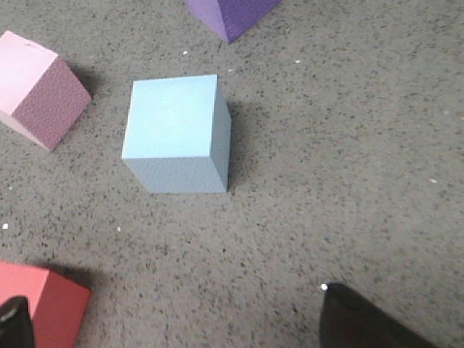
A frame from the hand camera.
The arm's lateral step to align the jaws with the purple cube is 1.5 inches to the right.
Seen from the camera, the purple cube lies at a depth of 14.2 inches.
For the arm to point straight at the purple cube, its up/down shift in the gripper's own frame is 3.2 inches up.
